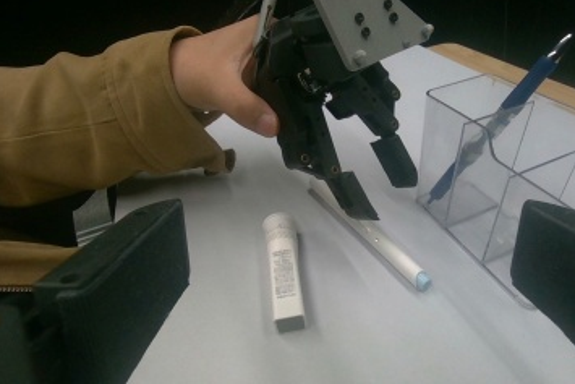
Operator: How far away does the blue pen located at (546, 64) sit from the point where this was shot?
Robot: 22.0 cm
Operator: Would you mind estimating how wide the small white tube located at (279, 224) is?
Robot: 1.9 cm
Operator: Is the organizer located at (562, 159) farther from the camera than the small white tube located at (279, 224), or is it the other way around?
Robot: the small white tube
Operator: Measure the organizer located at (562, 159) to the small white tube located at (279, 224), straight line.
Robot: 19.1 cm
